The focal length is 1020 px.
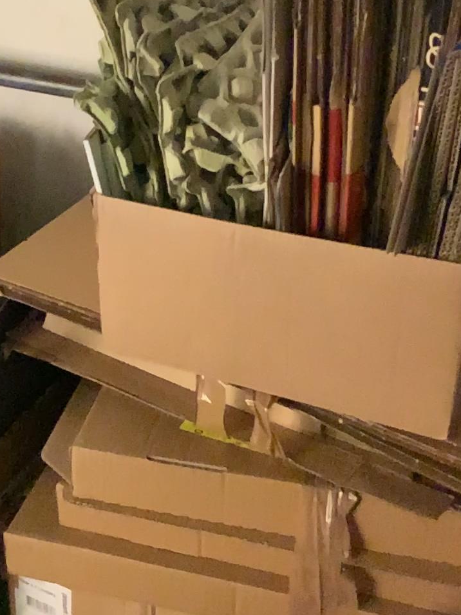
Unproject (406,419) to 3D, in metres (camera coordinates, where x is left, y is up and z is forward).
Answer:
(-0.17, -0.11, 1.04)

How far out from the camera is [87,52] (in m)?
1.52

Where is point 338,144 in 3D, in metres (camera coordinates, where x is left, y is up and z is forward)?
(-0.10, 0.15, 0.95)

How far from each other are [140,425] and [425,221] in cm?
42

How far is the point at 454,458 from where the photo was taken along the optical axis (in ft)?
3.43

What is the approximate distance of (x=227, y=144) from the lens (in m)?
1.01

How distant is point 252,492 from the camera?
110cm

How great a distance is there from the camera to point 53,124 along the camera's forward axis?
1622 mm

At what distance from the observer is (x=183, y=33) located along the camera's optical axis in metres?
1.04

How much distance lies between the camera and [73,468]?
1.16 metres

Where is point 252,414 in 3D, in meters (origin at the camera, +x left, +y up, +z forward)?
(-0.02, -0.12, 1.14)

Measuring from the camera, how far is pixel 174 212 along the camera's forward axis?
104 centimetres

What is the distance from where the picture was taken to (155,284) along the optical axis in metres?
1.06
